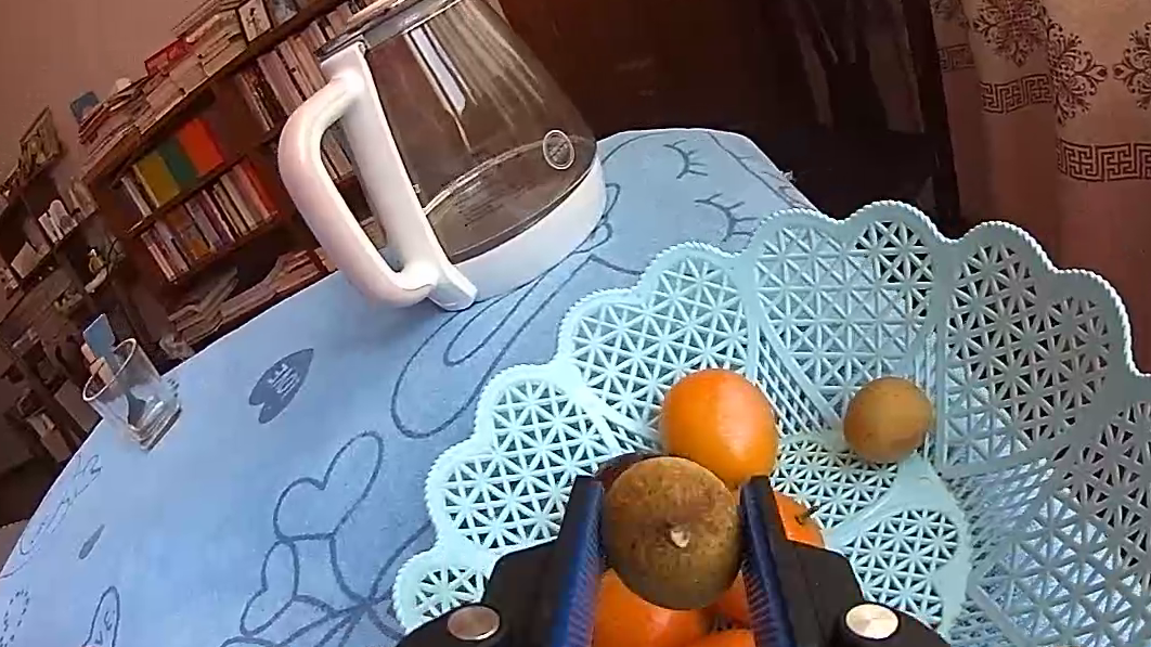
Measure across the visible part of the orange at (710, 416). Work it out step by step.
Physical size ≈ 4.1 cm
Edges: (667, 393), (777, 453)
Size in the image = √((777 - 667)² + (453 - 393)²) = 125 px
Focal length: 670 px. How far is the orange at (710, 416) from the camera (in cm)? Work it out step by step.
Depth = focal length · physical size / size in the image = 670 · 4.1 / 125 = 22.0 cm
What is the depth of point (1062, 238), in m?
0.76
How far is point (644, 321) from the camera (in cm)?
24.7
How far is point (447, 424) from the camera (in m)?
0.31
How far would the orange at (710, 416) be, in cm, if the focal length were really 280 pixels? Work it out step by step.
Depth = focal length · physical size / size in the image = 280 · 4.1 / 125 = 9.2 cm
